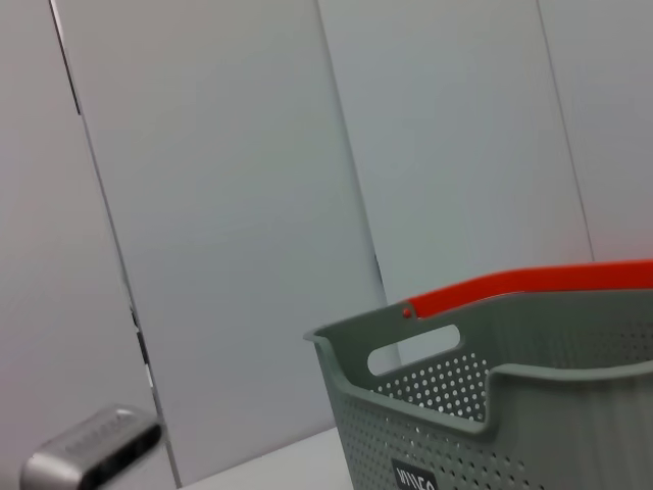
(1) How far away from the viewer does the bin @ 571,409 sit, in centimeters?
Solution: approximately 28.7cm
(2) What's the 3D distance the bin @ 571,409 to the surface at 584,142, in centimeters?
Solution: approximately 38.6cm
(3) How far apart, point to point, are the surface at 510,281 and the surface at 417,163, in centimeters?
Solution: approximately 24.0cm
(4) What's the camera depth reading for the surface at 9,364, in centimeters?
Solution: approximately 77.7cm
(5) Compute the depth of the surface at 247,245 in camera coordinates. (in centimeters)
Solution: approximately 89.4cm
(6) Under 19cm from the camera, the surface at 637,453?
Solution: no
(7) Tell me the distance from the camera to the surface at 584,142. (in centimeters)
Solution: approximately 60.3cm
(8) The surface at 159,268 closer than the surface at 510,281?
Solution: no
